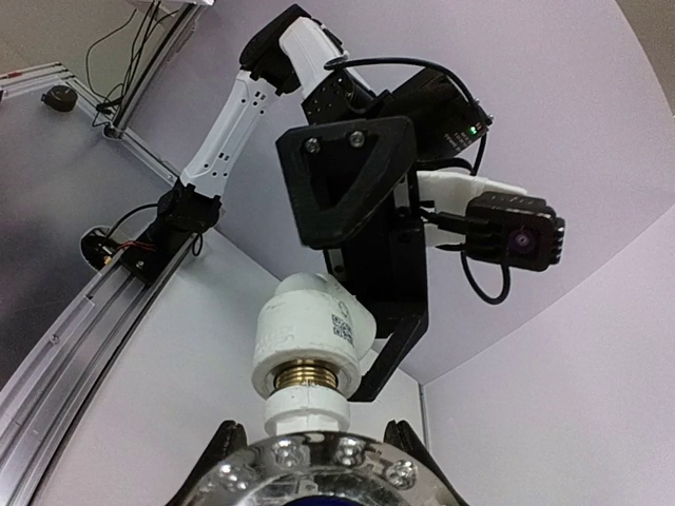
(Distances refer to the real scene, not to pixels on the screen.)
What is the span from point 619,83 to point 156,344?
3.337 feet

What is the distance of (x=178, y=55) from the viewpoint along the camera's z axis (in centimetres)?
60.9

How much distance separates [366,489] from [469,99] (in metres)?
0.246

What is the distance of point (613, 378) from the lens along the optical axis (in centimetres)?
59.1

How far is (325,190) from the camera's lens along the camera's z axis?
171 mm

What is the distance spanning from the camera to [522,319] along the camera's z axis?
35.24 inches

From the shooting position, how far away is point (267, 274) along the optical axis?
2.700ft

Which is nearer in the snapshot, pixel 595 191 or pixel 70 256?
pixel 70 256

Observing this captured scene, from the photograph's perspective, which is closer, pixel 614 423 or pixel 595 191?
pixel 614 423

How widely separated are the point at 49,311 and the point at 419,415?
867 millimetres

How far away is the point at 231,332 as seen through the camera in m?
0.630

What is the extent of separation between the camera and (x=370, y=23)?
56.2cm

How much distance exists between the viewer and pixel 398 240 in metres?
0.197

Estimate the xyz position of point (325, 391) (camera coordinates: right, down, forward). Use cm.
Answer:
(-0.1, 4.0, 10.1)

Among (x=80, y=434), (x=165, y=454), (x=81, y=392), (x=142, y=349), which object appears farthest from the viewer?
(x=142, y=349)

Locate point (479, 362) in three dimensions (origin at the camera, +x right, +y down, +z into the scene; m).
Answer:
(0.424, 0.307, 0.942)

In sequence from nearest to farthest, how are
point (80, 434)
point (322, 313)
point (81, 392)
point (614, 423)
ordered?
point (322, 313) → point (80, 434) → point (81, 392) → point (614, 423)

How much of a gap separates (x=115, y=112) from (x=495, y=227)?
788 millimetres

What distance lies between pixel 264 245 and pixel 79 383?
0.515m

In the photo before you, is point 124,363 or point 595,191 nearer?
point 124,363

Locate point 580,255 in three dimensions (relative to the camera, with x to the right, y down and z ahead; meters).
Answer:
(0.643, 0.005, 0.781)

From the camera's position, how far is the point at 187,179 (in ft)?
1.695

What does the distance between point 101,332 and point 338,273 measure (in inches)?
15.44
